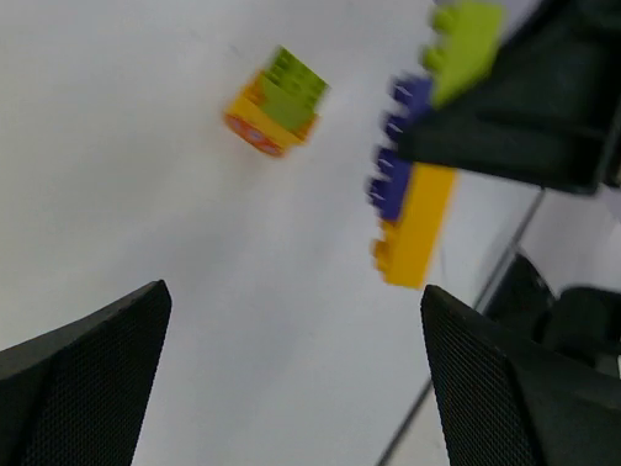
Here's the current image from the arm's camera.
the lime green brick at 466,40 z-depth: 18.8 cm
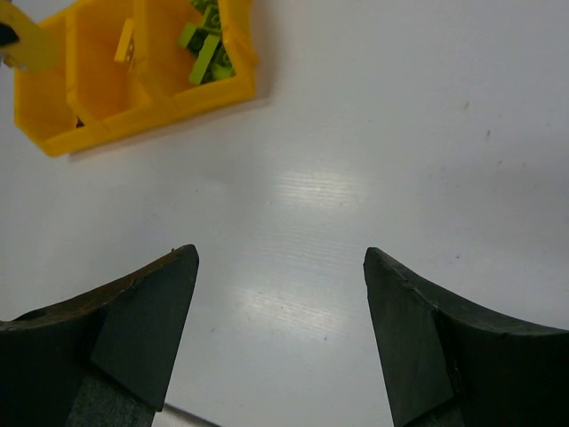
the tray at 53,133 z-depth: 53.2 cm
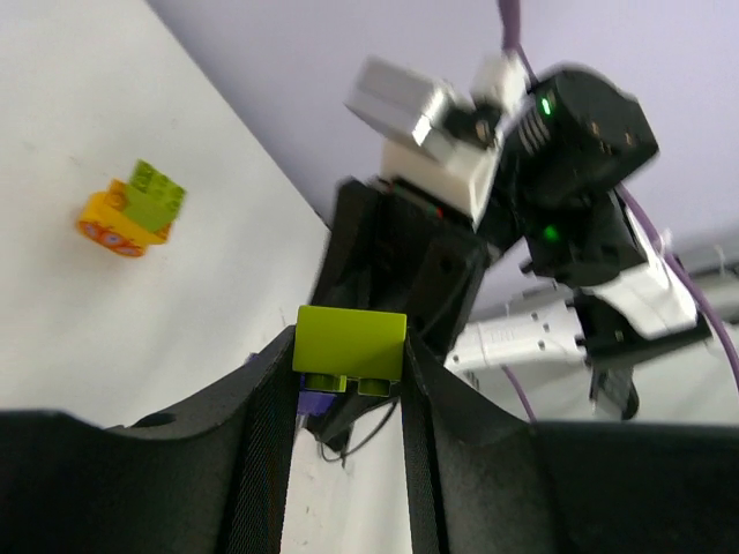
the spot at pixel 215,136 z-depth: 60.2 cm
